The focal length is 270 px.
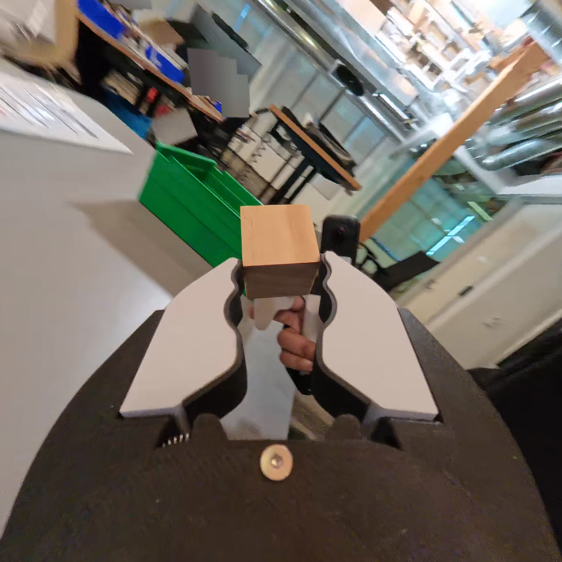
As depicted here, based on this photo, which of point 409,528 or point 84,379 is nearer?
point 409,528

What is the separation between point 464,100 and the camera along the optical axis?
324.5 centimetres

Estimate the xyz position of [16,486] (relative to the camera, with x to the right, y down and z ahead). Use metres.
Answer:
(-0.142, 0.110, 0.147)

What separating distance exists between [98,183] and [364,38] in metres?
5.004

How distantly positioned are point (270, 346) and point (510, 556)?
37.8 centimetres

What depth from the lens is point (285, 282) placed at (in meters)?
0.147

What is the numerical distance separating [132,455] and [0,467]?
167mm

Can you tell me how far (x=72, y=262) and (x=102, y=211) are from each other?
0.128 m

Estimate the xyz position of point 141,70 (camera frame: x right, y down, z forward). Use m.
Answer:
(-1.110, -1.676, 2.129)

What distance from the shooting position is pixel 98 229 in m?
0.342

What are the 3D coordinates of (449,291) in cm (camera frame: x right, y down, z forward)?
(209.3, 11.9, 337.0)

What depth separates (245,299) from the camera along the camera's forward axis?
1.511 feet

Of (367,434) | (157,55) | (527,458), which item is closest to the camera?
(367,434)

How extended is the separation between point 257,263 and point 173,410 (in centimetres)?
7.7

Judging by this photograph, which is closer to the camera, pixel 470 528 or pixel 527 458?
pixel 470 528

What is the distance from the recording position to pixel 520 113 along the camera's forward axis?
7.775 ft

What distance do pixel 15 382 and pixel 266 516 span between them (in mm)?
220

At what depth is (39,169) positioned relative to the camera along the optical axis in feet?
1.152

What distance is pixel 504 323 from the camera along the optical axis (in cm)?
270.7

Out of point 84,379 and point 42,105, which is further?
point 42,105

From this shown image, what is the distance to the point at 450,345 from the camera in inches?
113.37

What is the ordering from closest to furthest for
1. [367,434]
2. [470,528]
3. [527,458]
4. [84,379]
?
1. [470,528]
2. [367,434]
3. [84,379]
4. [527,458]

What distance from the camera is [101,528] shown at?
0.043m
